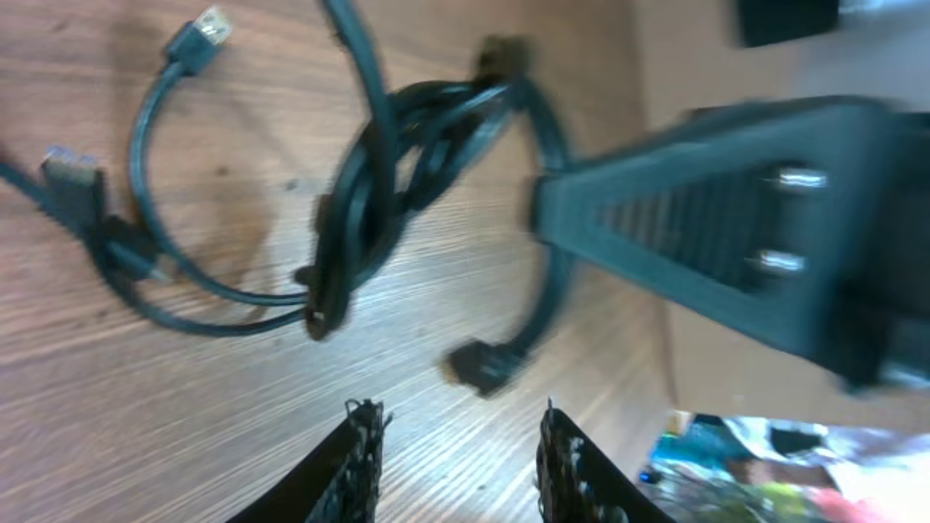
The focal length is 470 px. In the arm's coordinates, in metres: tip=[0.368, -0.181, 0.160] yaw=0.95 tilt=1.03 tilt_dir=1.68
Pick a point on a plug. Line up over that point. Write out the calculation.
Plug: pixel (192, 50)
Going straight down, the gripper lands at: (148, 376)
Gap right in the image ≈ -0.001 m
Gap up in the image ≈ 0.148 m
Image right, in the arm's axes = (cos(yaw), sin(yaw)) = (cos(0.95), sin(0.95)) = (0.582, 0.813)
Image up, in the arm's axes = (-sin(yaw), cos(yaw)) = (-0.813, 0.582)
Move = gap right · image right + gap up · image up = -0.001 · (0.582, 0.813) + 0.148 · (-0.813, 0.582) = (-0.121, 0.085) m
Target = tip + move = (0.368, -0.181) + (-0.121, 0.085) = (0.247, -0.096) m
Length of the move = √((-0.121)² + 0.085²) = 0.148 m
Lined up already (within 0.02 m)? 0.148 ≥ 0.02, so no
